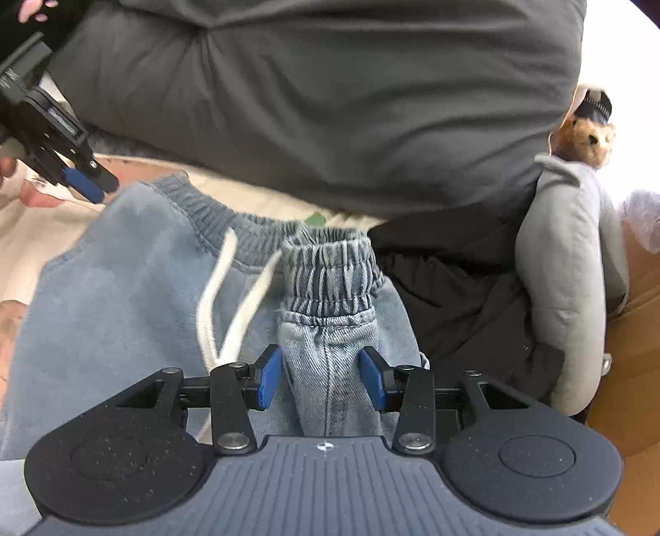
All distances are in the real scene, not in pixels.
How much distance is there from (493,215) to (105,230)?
0.364 meters

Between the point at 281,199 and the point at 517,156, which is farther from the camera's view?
the point at 281,199

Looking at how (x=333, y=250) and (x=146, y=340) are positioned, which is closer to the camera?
(x=333, y=250)

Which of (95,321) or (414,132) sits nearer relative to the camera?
(95,321)

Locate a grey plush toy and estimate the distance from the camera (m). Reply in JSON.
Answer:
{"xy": [569, 268], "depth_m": 0.205}

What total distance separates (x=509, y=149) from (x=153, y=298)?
0.350 metres

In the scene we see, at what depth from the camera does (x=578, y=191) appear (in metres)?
0.211

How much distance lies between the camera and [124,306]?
196 mm

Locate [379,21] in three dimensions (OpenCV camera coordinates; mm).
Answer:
(52, -259, 222)

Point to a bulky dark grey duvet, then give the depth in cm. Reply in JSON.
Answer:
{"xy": [330, 103], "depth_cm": 28.0}

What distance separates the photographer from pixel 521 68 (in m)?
0.209

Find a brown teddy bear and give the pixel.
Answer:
(586,140)

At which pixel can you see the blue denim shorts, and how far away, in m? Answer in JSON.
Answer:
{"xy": [136, 289], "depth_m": 0.200}

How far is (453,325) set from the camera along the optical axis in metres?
0.243

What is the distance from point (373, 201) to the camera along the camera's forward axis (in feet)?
1.124

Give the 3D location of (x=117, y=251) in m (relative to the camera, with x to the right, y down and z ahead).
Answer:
(-0.168, -0.024, 0.205)

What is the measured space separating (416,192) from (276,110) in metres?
0.173

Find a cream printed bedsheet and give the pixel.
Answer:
[25, 239]

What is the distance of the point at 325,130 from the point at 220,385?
0.284m

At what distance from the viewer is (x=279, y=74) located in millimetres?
262

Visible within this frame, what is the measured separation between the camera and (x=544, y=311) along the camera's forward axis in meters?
0.224

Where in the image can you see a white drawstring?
(206,313)

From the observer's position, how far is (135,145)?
1.199 feet
